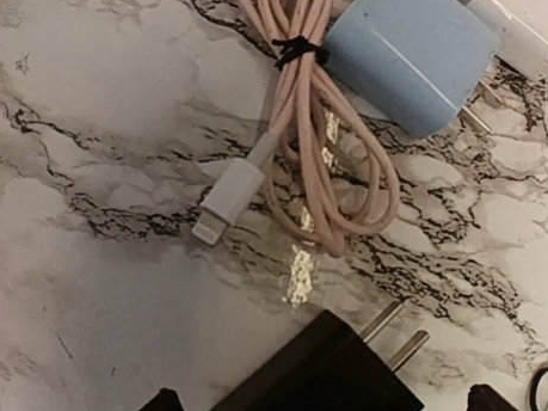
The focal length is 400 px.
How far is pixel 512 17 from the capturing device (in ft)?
0.35

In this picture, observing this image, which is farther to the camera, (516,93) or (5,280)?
(516,93)

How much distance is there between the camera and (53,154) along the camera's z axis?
11.4 centimetres

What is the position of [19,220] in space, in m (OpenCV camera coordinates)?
(-0.081, 0.005, 0.112)

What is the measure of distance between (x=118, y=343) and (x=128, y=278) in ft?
0.07

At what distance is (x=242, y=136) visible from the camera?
12.0 cm

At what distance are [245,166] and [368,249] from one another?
51mm

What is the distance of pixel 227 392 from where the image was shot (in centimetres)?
11.4

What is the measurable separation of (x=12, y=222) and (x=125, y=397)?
6.5 cm

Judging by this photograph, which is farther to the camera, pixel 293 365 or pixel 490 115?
pixel 490 115

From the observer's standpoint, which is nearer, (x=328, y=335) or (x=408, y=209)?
(x=328, y=335)

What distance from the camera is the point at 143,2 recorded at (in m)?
0.12

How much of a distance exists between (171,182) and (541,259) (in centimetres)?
13.3

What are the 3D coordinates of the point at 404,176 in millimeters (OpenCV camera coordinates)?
(41, -9, 124)

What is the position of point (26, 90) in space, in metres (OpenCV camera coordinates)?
(-0.084, -0.038, 0.115)

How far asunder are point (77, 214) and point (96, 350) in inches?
1.63

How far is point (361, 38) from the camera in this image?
0.325 feet

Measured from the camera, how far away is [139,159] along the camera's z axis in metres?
0.12

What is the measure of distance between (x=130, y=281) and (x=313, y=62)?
81 millimetres

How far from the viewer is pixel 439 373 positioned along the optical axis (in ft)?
0.39

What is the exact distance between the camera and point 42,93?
11.5 centimetres
